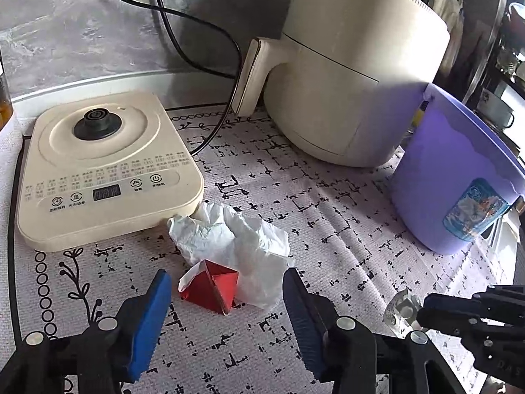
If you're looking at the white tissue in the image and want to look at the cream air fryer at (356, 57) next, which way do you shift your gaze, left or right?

right

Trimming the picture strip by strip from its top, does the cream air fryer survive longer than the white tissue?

no

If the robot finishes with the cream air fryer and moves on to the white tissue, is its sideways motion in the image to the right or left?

left

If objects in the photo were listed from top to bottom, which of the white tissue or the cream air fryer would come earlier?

the cream air fryer

